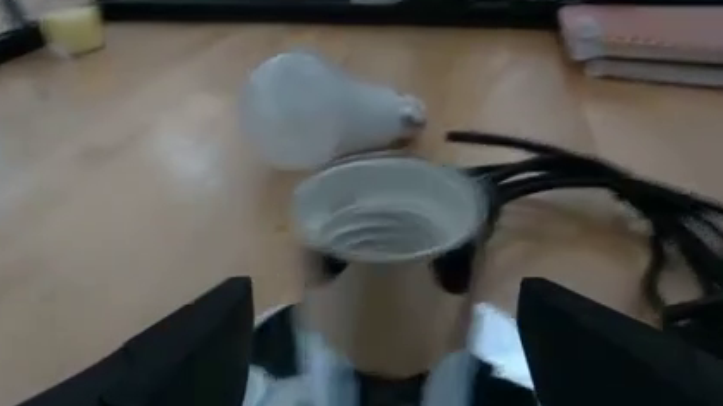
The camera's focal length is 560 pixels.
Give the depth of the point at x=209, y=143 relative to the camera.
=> 13.7 in
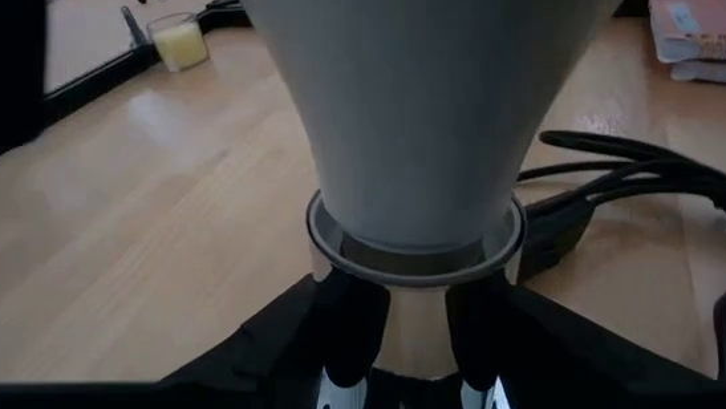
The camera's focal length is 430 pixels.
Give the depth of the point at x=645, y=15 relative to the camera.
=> 14.4 in
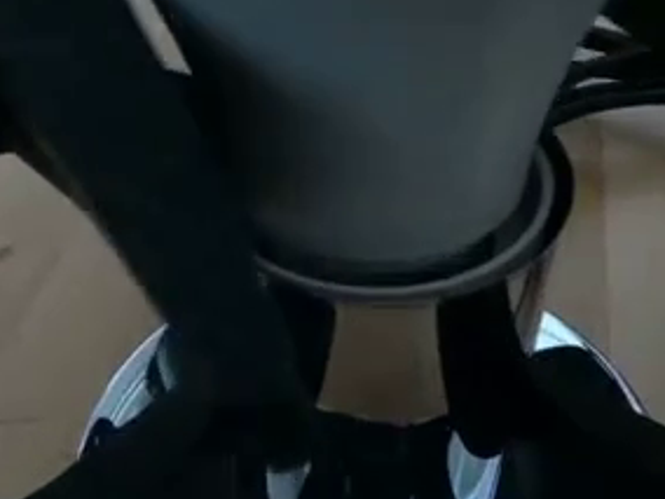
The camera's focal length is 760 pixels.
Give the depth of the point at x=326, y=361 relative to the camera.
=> 3.4 in
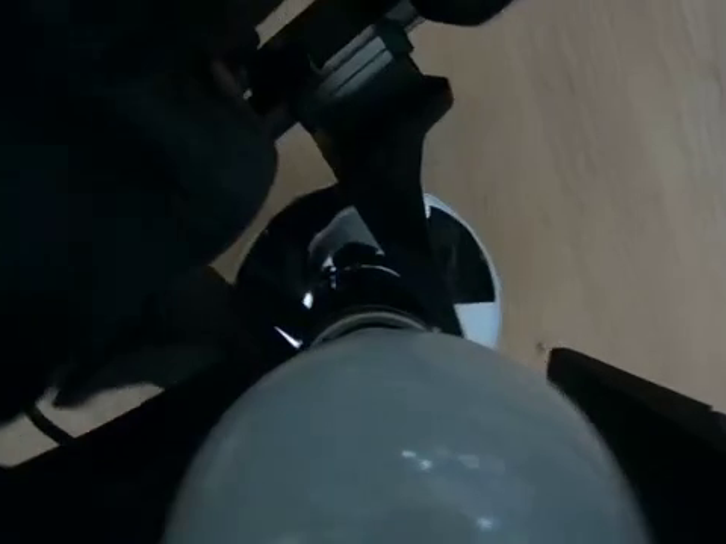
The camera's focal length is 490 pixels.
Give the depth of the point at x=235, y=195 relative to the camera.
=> 1.9 in
